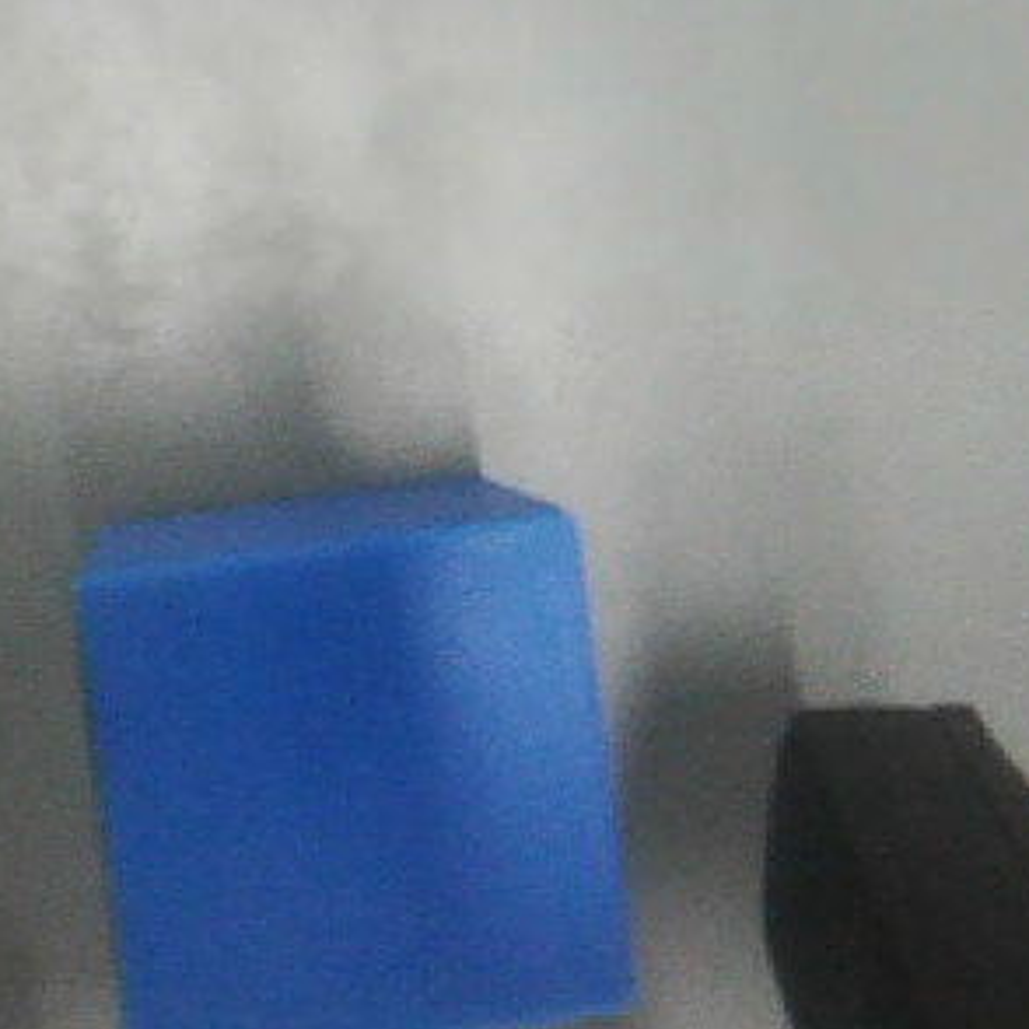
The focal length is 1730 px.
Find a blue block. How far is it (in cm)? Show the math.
Location: (355, 782)
Opposite edges: (104, 812), (606, 742)
Apparent size = √((606 − 104)² + (812 − 742)²) = 507 px
Real size ≈ 3.3 cm
Distance from the camera = focal length × real size ÷ apparent size = 1730 × 3.3 ÷ 507 = 11.3 cm
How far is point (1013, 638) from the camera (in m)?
0.15
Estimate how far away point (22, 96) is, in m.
0.14
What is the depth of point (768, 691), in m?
0.15
